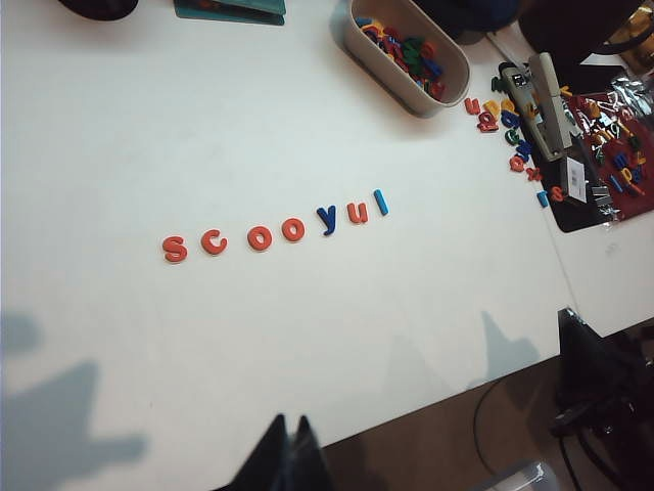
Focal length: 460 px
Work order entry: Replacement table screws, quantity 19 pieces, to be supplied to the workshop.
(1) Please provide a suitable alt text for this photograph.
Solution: Colourful plastic letters are arranged in a row on a white table, with a container of more letters nearby.
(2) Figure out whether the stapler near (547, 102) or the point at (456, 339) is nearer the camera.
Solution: Should be the point at (456, 339).
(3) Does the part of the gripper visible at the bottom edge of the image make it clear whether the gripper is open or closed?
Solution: No, too little of the gripper is clearly visible to determine whether it is open or closed.
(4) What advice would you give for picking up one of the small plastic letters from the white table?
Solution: Grasp it gently by its edges.
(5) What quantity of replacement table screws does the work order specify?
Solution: The work order specifies 19 pieces.
